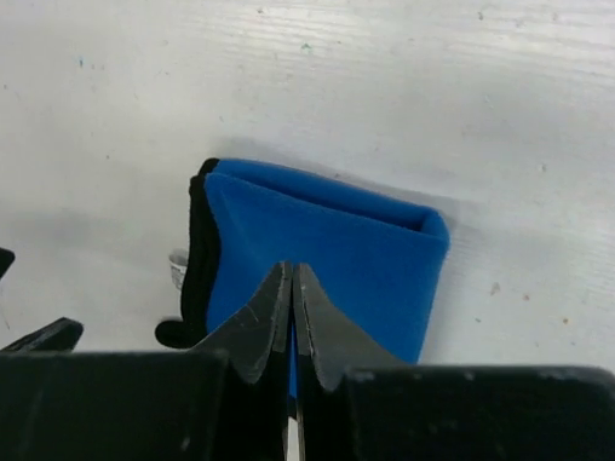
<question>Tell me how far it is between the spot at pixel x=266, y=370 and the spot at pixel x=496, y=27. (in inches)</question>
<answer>8.0 in</answer>
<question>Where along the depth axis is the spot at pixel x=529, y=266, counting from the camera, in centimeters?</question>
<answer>23.8 cm</answer>
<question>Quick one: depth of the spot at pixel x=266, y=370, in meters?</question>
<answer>0.070 m</answer>
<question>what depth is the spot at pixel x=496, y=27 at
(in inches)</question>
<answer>8.4 in</answer>
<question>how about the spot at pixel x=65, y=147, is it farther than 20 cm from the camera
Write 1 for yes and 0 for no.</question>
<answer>1</answer>
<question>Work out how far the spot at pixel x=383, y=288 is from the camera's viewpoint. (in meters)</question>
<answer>0.241 m</answer>
